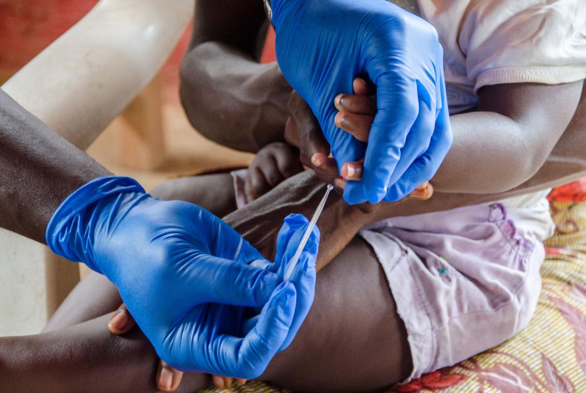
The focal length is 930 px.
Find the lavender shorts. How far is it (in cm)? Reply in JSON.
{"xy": [457, 277], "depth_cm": 68.4}
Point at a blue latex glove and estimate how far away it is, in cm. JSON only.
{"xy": [183, 277], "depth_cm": 57.1}
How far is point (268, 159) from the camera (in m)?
0.760
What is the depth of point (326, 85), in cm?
58.2
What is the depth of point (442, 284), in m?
0.675
